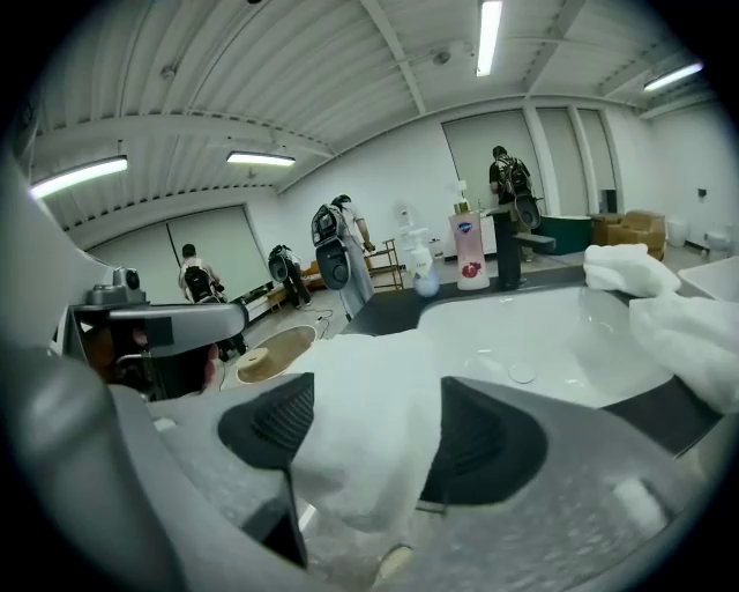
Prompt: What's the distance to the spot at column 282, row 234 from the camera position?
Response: That's 411 centimeters.

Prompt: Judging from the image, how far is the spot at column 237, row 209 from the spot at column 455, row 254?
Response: They're about 479 centimeters apart.

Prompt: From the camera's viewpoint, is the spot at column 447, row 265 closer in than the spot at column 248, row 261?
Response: yes

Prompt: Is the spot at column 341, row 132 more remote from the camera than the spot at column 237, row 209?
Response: no

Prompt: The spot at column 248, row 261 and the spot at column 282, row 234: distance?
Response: It's about 112 centimeters.

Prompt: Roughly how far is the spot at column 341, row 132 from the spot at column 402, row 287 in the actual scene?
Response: Looks like 297 centimeters.

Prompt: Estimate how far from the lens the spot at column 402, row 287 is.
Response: It's about 232 centimeters away.

